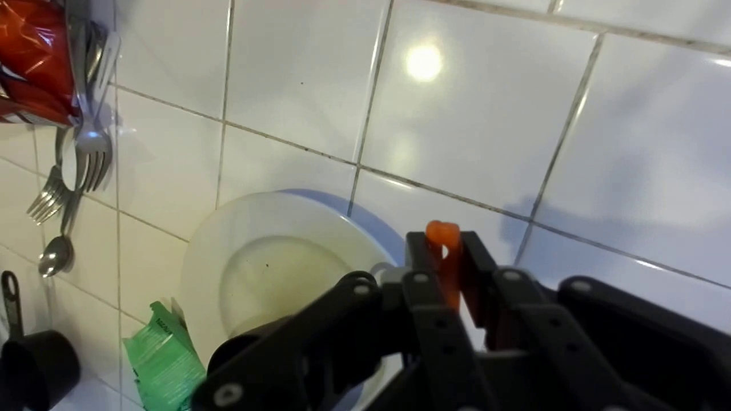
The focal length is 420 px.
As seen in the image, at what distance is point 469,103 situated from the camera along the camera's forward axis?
0.781ft

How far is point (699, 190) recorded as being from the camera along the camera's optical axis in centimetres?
20.6

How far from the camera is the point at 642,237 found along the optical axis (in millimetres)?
220

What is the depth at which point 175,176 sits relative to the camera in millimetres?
348

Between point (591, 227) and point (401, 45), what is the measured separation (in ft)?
0.486

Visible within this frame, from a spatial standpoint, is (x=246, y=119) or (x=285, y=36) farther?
(x=246, y=119)

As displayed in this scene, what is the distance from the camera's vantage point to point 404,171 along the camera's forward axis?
264 mm

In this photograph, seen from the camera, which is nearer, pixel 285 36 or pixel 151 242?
pixel 285 36

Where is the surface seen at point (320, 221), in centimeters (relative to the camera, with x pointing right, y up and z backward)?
(-3.1, -0.8, -27.2)

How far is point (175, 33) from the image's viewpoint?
0.312 metres

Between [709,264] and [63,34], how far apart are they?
18.06 inches

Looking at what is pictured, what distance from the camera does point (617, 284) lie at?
23.1 centimetres

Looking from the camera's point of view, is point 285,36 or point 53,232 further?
point 53,232

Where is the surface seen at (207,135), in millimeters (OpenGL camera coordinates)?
(-125, 57, -323)

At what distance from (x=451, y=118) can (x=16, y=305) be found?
1.588 feet

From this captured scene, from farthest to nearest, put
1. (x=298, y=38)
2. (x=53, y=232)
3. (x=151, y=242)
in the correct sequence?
(x=53, y=232)
(x=151, y=242)
(x=298, y=38)

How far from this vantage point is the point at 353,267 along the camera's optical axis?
275mm

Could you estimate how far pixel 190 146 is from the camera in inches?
13.11

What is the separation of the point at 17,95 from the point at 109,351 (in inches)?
10.91

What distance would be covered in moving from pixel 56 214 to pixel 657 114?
0.513m

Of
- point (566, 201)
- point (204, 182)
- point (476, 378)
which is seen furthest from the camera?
point (204, 182)

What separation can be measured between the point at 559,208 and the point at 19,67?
0.406m

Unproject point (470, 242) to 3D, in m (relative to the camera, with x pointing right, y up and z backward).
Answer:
(0.038, -0.013, -0.155)
